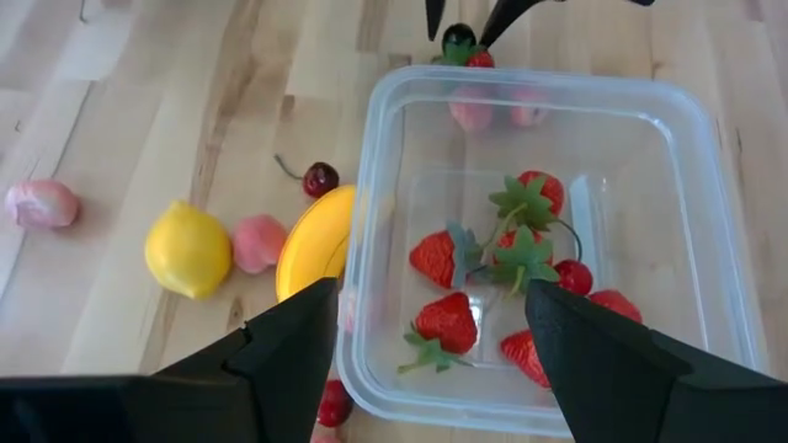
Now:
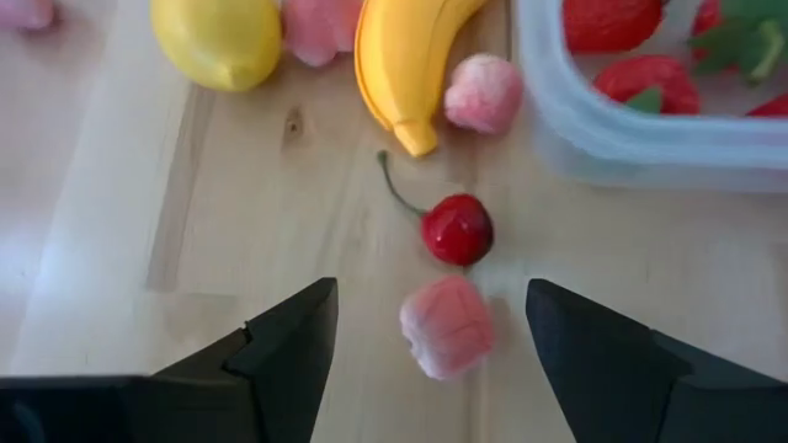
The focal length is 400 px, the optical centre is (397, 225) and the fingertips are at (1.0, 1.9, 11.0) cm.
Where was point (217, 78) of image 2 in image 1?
[183, 293]
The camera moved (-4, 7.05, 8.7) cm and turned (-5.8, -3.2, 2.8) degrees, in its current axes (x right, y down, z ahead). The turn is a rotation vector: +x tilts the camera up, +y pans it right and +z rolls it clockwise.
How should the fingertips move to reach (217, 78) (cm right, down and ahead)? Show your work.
Match in image 1: (183, 293)
Lens distortion: small
Without the rotation = (183, 293) rotated by (5.8, 3.2, -2.8) degrees = (216, 260)
Shift in y = 260 − 78 = 182 px
Pixels from centre = 260 − 225 = 35 px
Depth = (focal length × move down − pixels from centre × move ahead) ÷ shift = (400 × 7.05 − 35 × 8.7) ÷ 182 = (2820 − 304.5) ÷ 182 = 2515.5 ÷ 182 = 13.8 cm
Right of the camera ≈ -6.3 cm
Down from the camera ≈ -5.2 cm
From the fingertips = (right, down, depth) − fingertips = (-6.3, -5.2, 13.8) − (1.0, 1.9, 11.0) = (-7.3, -7.1, 2.8) cm
If I closed now, would that point be between the fingertips? no
